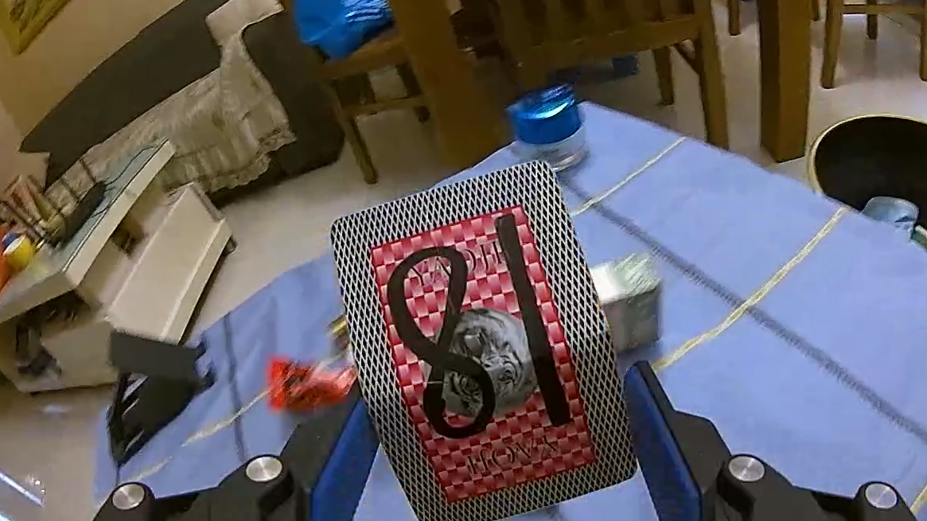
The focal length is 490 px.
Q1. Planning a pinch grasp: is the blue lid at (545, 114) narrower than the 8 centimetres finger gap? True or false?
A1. true

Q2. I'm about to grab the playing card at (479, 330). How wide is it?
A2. roughly 5.5 centimetres

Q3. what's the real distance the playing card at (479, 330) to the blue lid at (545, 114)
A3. roughly 32.4 centimetres

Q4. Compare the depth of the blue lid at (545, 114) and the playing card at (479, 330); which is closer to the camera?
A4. the playing card

